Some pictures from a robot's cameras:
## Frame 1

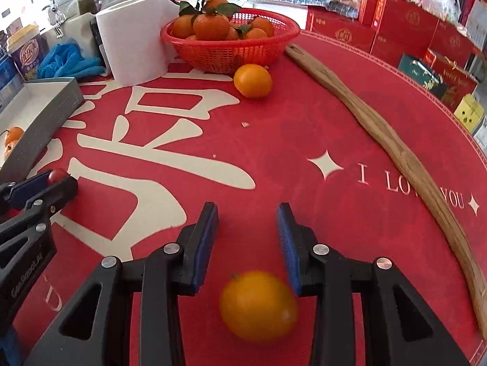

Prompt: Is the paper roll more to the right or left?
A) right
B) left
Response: B) left

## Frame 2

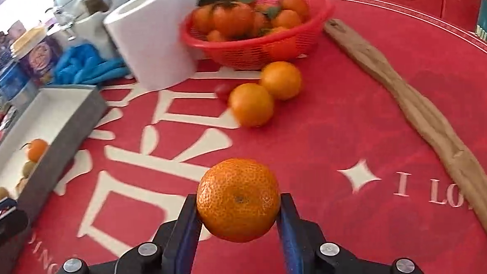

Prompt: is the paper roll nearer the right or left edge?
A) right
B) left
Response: B) left

